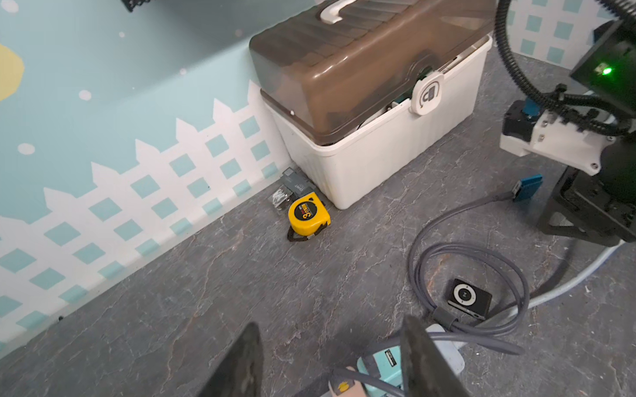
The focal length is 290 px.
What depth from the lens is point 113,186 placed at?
432mm

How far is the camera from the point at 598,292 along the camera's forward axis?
318mm

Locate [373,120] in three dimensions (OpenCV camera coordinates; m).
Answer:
(0.070, -0.093, 0.358)

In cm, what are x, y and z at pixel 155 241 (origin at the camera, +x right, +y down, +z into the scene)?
(-27.8, 6.7, 51.9)

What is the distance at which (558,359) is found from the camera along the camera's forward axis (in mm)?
294

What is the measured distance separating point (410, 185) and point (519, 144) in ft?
0.558

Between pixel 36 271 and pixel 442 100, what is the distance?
0.633 m

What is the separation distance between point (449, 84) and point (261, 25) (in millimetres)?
286

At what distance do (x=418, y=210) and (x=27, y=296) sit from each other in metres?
0.587

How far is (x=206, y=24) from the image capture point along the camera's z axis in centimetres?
38.0

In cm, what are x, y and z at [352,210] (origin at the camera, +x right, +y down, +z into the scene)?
(5.4, 1.6, 45.2)

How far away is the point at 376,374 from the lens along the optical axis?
0.262m

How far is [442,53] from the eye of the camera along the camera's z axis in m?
0.367

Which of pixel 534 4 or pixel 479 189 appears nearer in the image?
pixel 479 189

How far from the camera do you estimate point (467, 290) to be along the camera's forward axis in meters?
0.338

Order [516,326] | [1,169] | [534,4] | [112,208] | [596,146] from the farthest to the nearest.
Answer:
[534,4], [112,208], [1,169], [516,326], [596,146]

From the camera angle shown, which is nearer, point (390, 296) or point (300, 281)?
point (390, 296)

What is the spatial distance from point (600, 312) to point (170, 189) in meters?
0.577

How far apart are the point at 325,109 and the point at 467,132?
1.007 feet

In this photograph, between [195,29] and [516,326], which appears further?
[195,29]

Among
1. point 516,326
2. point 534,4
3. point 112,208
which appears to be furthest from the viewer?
point 534,4

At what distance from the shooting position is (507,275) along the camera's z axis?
1.142 ft

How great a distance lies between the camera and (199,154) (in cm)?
47.6
